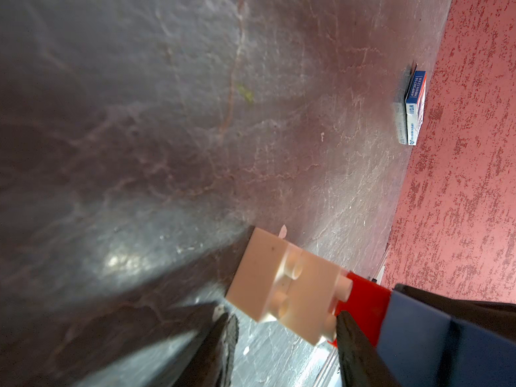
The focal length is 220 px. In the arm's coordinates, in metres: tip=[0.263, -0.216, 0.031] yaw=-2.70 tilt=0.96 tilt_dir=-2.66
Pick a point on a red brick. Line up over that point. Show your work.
Red brick: pixel (365, 308)
Where the gripper would land: (285, 323)
Offset right in the picture ≈ 0.019 m
Offset up in the picture ≈ 0.009 m
Picture right, in the arm's axes = (cos(yaw), sin(yaw)) = (cos(-2.70), sin(-2.70)) = (-0.904, -0.427)
Picture up, in the arm's axes = (-sin(yaw), cos(yaw)) = (0.427, -0.904)
Move = offset right · picture right + offset up · picture up = 0.019 · (-0.904, -0.427) + 0.009 · (0.427, -0.904) = (-0.013, -0.016) m
Target = tip + move = (0.263, -0.216) + (-0.013, -0.016) = (0.250, -0.232) m
Length of the move = √((-0.013)² + (-0.016)²) = 0.021 m
Lined up already (within 0.02 m)? 0.021 ≥ 0.02, so no
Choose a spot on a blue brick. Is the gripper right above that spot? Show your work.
Blue brick: pixel (433, 343)
Where the gripper would land: (285, 323)
Offset right in the picture ≈ 0.014 m
Offset up in the picture ≈ 0.013 m, after correcting for the viewing angle (in raw pixels, the point is below the landing spot)
Picture right, in the arm's axes = (cos(yaw), sin(yaw)) = (cos(-2.70), sin(-2.70)) = (-0.904, -0.427)
Picture up, in the arm's axes = (-sin(yaw), cos(yaw)) = (0.427, -0.904)
Move = offset right · picture right + offset up · picture up = 0.014 · (-0.904, -0.427) + 0.013 · (0.427, -0.904) = (-0.007, -0.018) m
Target = tip + move = (0.263, -0.216) + (-0.007, -0.018) = (0.256, -0.234) m
Length of the move = √((-0.007)² + (-0.018)²) = 0.019 m
Lined up (within 0.02 m)? 0.019 < 0.02, so yes
